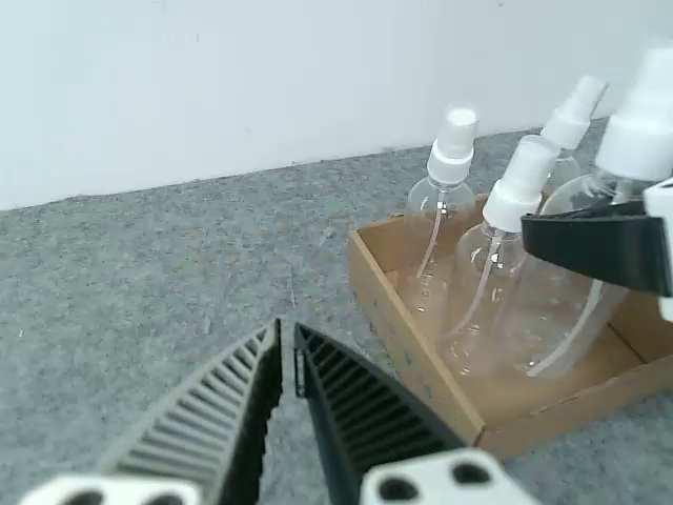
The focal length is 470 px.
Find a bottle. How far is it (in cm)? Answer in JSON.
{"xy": [489, 251], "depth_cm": 23.3}
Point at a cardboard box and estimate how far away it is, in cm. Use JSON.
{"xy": [641, 344], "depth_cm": 30.1}
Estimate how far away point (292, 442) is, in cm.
25.6
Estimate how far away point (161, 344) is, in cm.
30.3
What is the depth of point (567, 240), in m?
0.160
